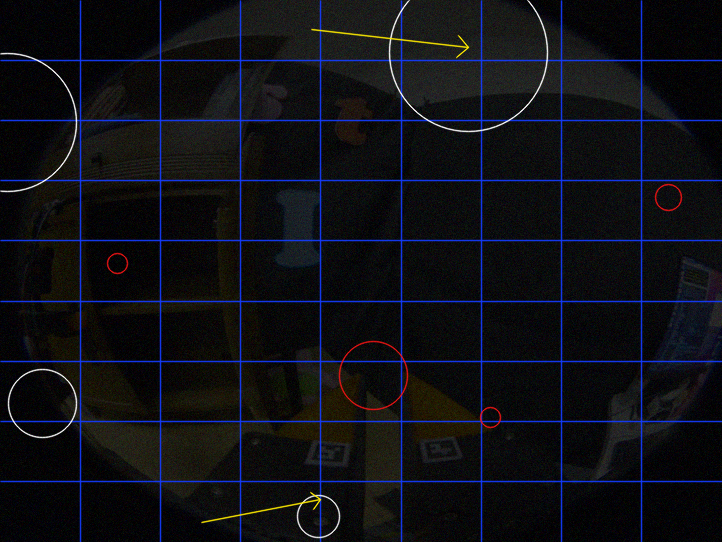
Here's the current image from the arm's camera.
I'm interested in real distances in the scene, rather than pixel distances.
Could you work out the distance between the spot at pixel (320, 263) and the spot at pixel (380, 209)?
around 14.3 inches

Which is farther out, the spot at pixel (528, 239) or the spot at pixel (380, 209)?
the spot at pixel (380, 209)

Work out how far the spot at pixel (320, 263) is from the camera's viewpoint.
around 36.9 inches

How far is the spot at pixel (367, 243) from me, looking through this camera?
around 40.4 inches

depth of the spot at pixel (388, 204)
around 40.5 inches

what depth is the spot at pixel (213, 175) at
around 12.2 inches

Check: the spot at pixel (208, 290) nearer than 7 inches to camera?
no

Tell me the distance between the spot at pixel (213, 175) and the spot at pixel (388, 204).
around 32.3 inches

